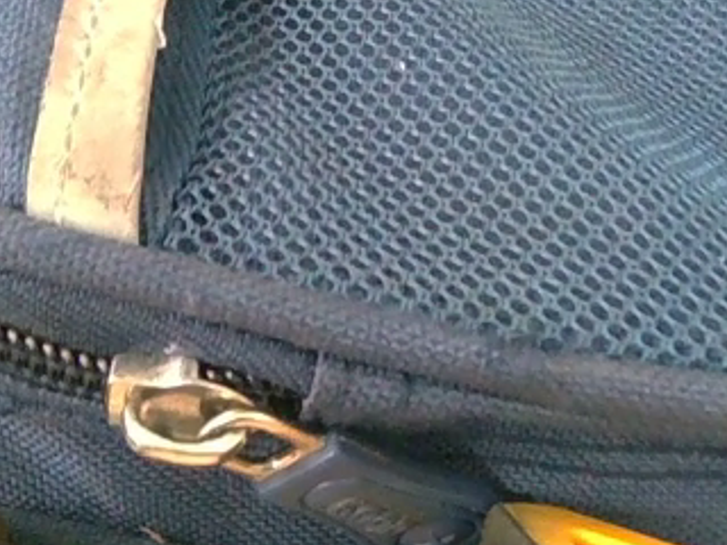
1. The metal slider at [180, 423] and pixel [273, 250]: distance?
About 18mm
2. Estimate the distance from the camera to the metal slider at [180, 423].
About 82mm
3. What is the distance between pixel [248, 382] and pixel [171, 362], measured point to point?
About 7mm
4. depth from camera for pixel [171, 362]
About 81mm
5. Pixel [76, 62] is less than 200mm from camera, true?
Yes
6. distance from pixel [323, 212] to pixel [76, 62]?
About 27mm
